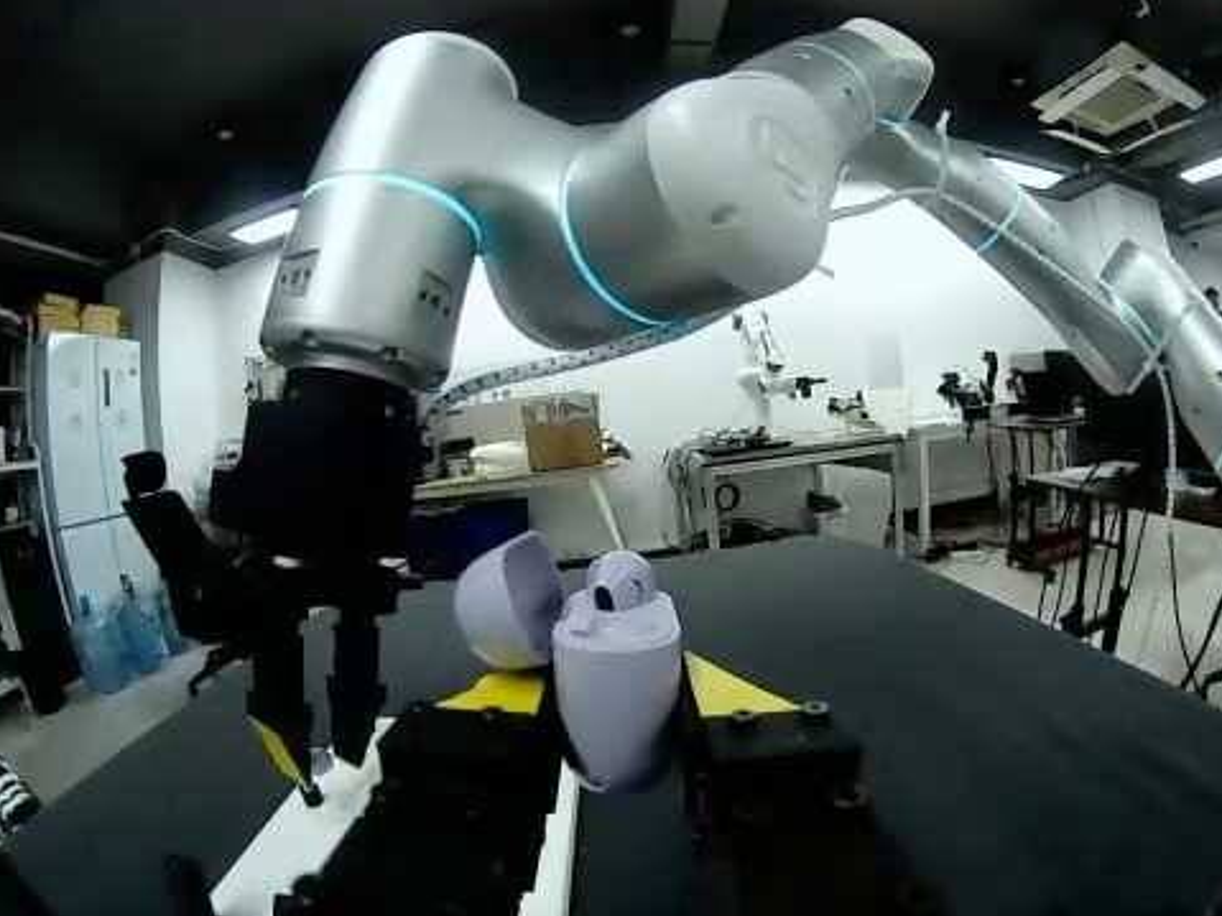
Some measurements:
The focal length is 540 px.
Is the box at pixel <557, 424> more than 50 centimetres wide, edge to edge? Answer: No
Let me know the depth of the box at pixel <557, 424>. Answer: 2437 millimetres
